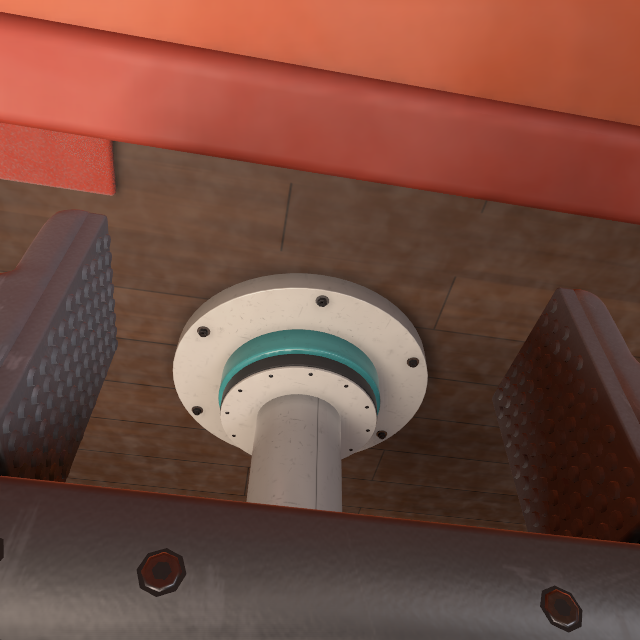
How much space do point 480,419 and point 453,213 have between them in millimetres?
583

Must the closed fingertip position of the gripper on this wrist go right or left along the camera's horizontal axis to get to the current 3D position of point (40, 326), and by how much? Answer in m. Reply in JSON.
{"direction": "left", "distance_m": 0.044}

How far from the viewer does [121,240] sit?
1.048 meters

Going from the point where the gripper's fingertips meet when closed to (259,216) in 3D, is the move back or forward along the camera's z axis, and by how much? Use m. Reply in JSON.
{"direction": "forward", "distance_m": 0.879}

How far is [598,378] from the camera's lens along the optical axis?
105 millimetres

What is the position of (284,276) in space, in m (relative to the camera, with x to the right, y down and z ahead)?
(-0.067, -0.081, 1.085)

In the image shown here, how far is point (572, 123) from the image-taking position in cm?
13.2

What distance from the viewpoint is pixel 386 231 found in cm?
102.8

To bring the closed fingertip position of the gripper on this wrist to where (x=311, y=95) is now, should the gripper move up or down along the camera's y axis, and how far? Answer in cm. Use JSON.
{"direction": "up", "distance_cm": 4.9}

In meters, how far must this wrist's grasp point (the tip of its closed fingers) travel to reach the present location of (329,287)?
0.940

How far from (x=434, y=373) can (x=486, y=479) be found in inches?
17.87

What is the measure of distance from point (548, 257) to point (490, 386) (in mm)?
356

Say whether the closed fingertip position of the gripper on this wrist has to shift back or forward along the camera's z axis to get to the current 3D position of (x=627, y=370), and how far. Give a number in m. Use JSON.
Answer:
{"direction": "back", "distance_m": 0.025}

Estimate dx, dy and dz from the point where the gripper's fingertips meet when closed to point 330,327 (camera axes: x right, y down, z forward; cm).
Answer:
(1.9, 1.5, 99.0)

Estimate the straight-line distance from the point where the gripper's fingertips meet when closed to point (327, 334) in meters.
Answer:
0.998

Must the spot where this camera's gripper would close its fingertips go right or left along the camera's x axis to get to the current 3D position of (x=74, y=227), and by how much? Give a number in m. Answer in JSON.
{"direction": "left", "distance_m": 0.047}

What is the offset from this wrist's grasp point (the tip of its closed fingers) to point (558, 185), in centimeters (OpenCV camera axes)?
(5.7, -3.2, 0.9)

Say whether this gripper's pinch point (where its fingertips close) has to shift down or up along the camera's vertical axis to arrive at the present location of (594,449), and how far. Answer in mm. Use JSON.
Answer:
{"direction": "down", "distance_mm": 23}

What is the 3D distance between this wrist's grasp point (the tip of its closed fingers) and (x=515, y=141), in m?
0.060

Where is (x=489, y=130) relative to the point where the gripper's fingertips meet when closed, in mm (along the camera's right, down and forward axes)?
(37, -43, 0)
